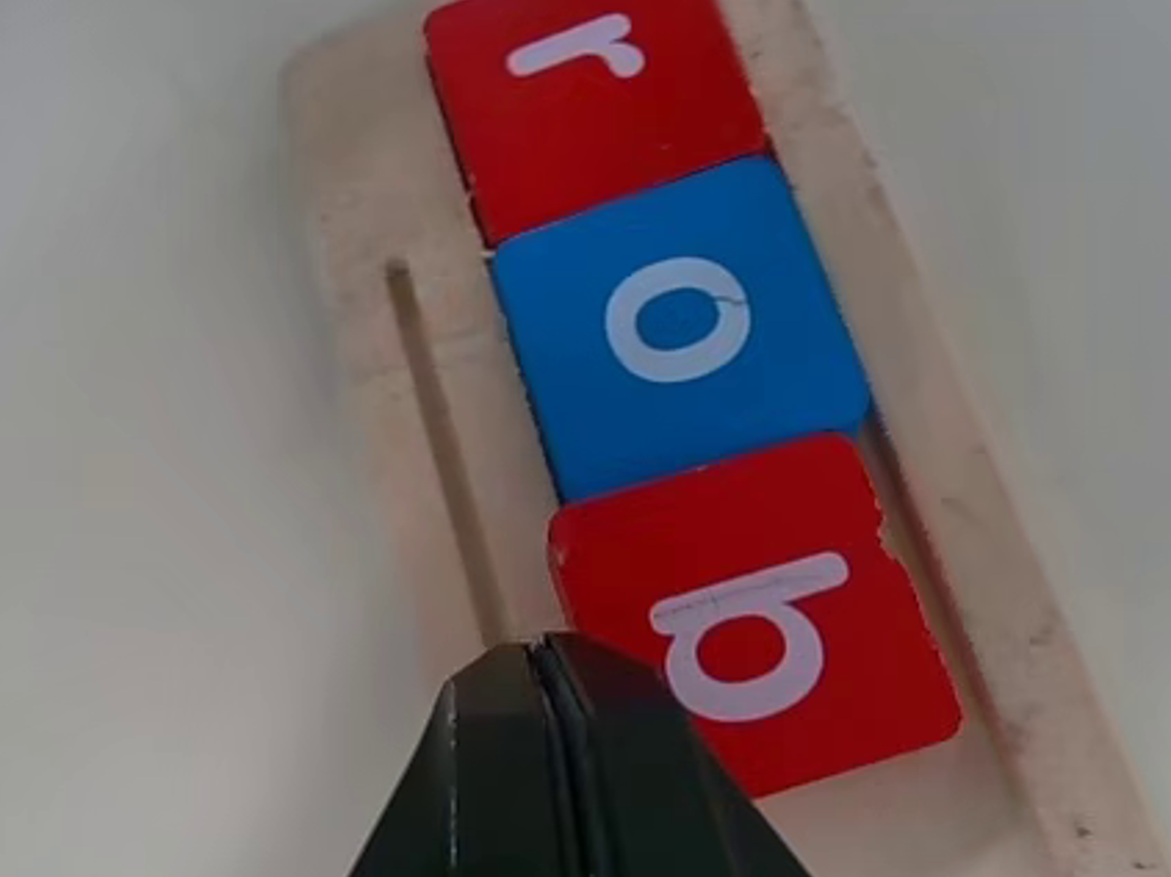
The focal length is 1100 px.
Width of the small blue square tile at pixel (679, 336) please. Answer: 3.3 cm
